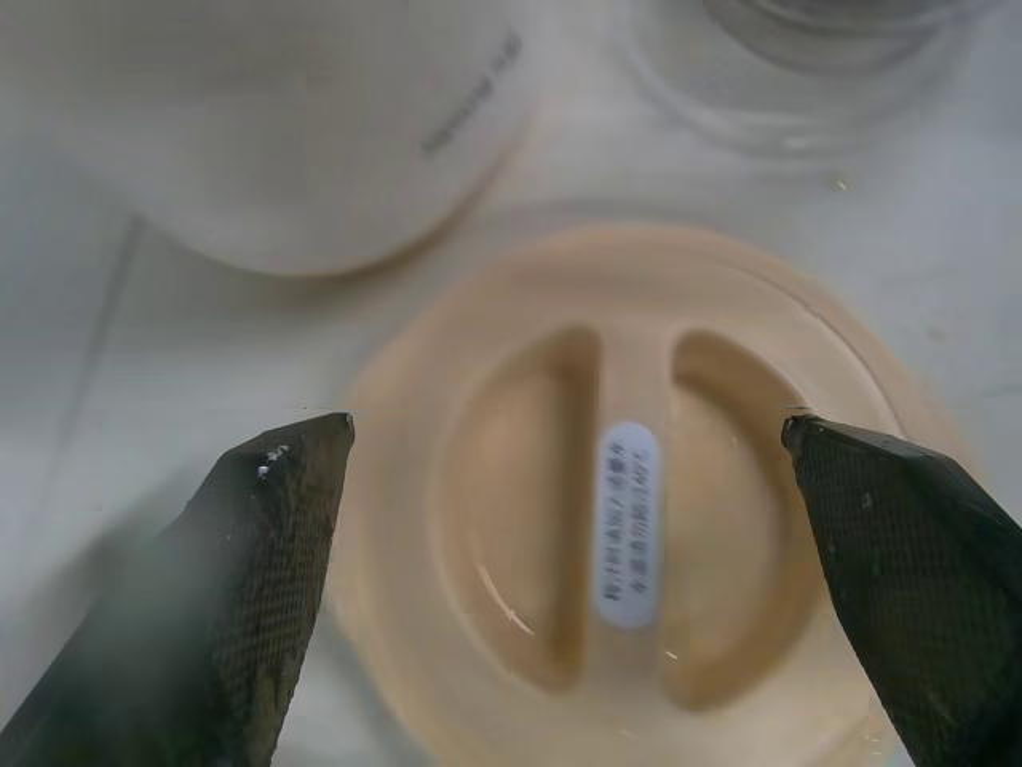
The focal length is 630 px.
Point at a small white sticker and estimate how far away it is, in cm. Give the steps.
Location: (631, 523)
Edge pixels: (627, 422), (627, 627)
Span in pixels = 627 - 422 = 205 px
True span ≈ 4.0 cm
Distance = focal length × true span / span in pixels = 630 × 4.0 / 205 = 12.3 cm
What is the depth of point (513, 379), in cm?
14.4
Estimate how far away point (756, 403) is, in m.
0.135
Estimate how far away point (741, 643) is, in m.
0.121
